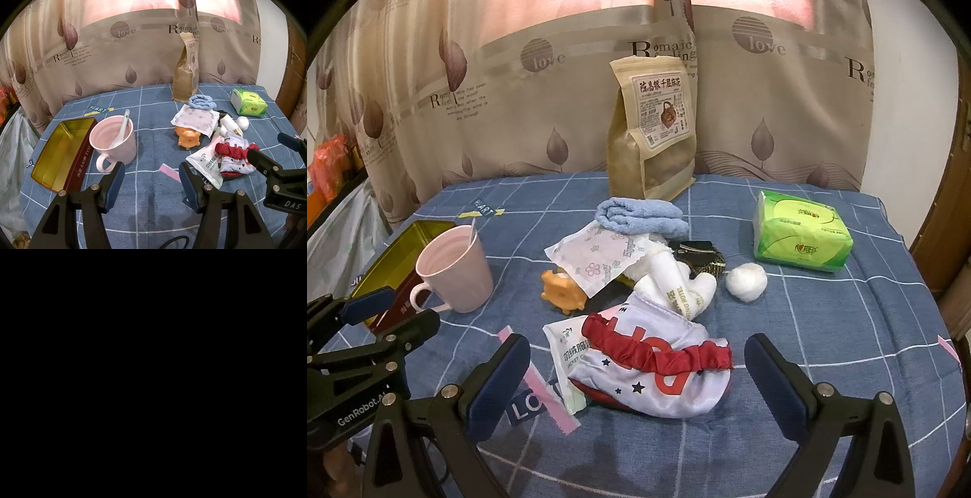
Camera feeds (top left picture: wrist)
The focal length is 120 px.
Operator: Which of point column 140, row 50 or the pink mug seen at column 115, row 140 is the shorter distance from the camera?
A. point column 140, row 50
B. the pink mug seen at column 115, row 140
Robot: B. the pink mug seen at column 115, row 140
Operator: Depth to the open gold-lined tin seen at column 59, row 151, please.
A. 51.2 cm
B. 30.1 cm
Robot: B. 30.1 cm
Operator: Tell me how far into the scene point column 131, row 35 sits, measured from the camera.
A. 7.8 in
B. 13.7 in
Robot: B. 13.7 in
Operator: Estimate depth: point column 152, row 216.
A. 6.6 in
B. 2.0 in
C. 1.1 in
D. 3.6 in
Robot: A. 6.6 in
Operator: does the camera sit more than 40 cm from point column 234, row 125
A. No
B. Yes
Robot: A. No
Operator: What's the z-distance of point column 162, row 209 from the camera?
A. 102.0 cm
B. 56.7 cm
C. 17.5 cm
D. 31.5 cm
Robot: C. 17.5 cm
